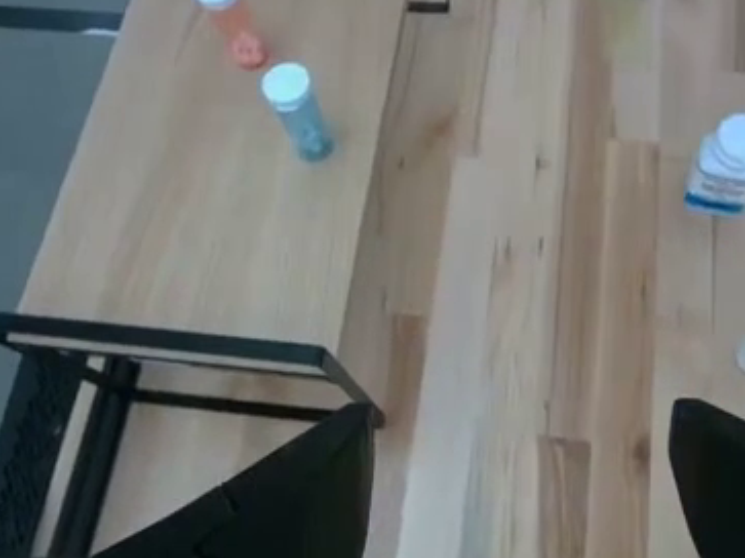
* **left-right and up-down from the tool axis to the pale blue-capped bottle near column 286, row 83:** Left 4 inches; up 2 inches
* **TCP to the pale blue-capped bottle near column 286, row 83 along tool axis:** 11 inches
